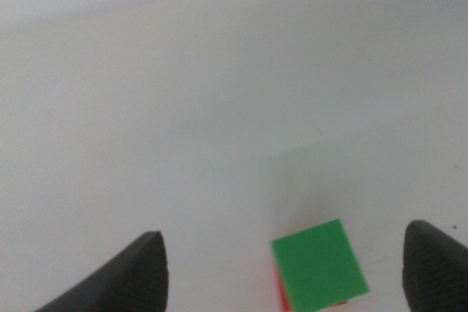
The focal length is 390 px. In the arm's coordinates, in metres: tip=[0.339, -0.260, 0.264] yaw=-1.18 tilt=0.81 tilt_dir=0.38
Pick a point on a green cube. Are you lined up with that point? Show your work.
Green cube: at (320, 265)
Going straight down, the gripper lands at: (289, 293)
Error right in the image ≈ 0.019 m
Error up in the image ≈ 0.015 m
Image right, in the arm's axes = (cos(yaw), sin(yaw)) = (cos(-1.18), sin(-1.18)) = (0.381, -0.925)
Image up, in the arm's axes = (-sin(yaw), cos(yaw)) = (0.925, 0.381)
Move = error right × image right + error up × image up = 0.019 × (0.381, -0.925) + 0.015 × (0.925, 0.381) = (0.021, -0.012) m
Goal = tip + move = (0.339, -0.260) + (0.021, -0.012) = (0.360, -0.272) m
Distance to move = √(0.021² + (-0.012)²) = 0.024 m
Lined up (within 0.02 m)? 0.024 ≥ 0.02, so no
